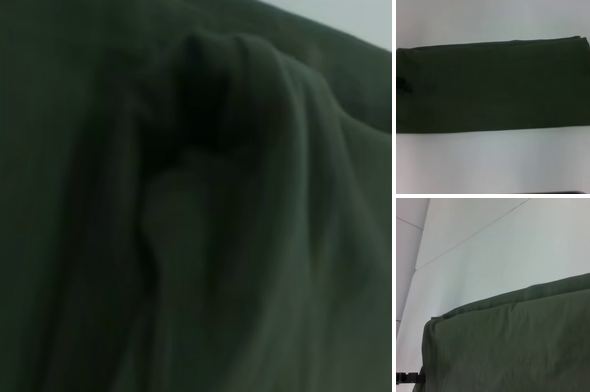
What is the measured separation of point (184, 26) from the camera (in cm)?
23.8

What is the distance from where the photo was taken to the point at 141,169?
0.680 ft

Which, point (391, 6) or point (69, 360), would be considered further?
point (391, 6)

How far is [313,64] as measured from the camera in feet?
0.91

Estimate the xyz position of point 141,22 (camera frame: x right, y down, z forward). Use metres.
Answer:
(-0.014, -0.044, 0.228)

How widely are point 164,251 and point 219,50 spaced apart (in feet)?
0.15

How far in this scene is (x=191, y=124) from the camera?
0.688 ft

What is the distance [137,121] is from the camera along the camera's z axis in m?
0.21

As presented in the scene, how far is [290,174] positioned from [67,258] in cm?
5.4

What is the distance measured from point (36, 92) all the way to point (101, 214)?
3.3 centimetres

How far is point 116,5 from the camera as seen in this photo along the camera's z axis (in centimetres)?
22.3

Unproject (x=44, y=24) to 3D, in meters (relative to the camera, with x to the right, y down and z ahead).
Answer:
(-0.036, -0.041, 0.211)

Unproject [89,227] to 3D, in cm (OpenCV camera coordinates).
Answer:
(-2.5, 0.7, 20.5)

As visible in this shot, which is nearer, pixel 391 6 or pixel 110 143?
pixel 110 143

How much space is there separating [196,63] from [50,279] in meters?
0.06

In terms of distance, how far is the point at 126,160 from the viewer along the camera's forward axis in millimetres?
204

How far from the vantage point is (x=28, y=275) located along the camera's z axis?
19.7 cm

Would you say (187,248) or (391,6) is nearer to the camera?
(187,248)

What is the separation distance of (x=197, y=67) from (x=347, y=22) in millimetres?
108

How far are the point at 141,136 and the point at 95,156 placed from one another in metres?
0.01

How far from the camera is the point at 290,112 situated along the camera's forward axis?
0.644 feet
